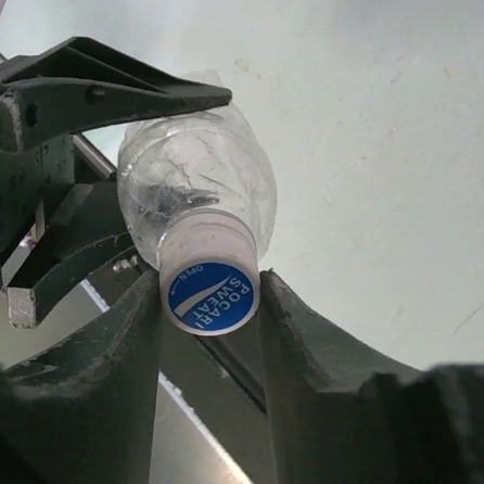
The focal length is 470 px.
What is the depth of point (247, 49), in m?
0.43
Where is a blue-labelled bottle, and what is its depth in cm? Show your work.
Location: (196, 180)
Edge pixels: (133, 237), (274, 210)
Span in pixels = √((274 - 133)² + (237 - 210)²) = 144 px
Actual span ≈ 5.7 cm
Distance from the camera = focal length × actual span / span in pixels = 470 × 5.7 / 144 = 18.6 cm
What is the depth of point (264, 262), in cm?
41.9
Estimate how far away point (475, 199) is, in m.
0.33
